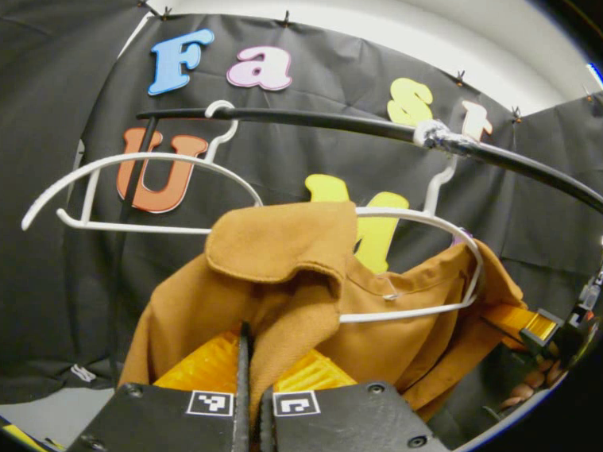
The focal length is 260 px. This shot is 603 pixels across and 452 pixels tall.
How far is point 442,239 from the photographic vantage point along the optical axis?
72.3cm

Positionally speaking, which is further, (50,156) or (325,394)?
(50,156)

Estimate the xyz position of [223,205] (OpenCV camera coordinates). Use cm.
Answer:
(-21.2, -6.4, 66.4)

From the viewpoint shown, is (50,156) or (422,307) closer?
(422,307)

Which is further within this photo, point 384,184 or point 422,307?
point 384,184

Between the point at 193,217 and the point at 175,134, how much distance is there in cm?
29.6

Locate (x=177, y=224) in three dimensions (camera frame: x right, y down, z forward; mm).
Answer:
(-351, -2, 656)

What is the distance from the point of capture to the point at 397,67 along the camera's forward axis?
677 millimetres

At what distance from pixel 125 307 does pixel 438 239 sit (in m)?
1.064

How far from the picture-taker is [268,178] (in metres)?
0.674

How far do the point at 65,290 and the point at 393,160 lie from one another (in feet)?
3.960

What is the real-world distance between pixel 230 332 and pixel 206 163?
0.205 meters

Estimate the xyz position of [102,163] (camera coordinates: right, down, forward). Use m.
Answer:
(-0.153, -0.055, 0.145)

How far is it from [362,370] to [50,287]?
0.945 metres

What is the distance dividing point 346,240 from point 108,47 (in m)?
1.033

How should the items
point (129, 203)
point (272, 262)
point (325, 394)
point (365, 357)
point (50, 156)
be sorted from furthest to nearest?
point (50, 156) > point (129, 203) > point (365, 357) > point (272, 262) > point (325, 394)

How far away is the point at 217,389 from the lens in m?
0.073

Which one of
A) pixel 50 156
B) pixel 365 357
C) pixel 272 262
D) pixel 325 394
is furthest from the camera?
pixel 50 156

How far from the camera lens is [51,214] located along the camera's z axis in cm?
49.5

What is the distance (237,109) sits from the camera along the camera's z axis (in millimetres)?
244

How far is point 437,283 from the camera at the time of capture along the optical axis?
205mm

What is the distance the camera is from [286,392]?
0.247 feet

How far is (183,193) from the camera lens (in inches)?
25.34
